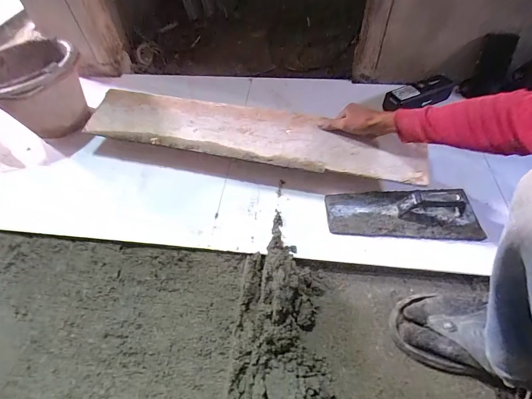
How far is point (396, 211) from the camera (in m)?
0.56
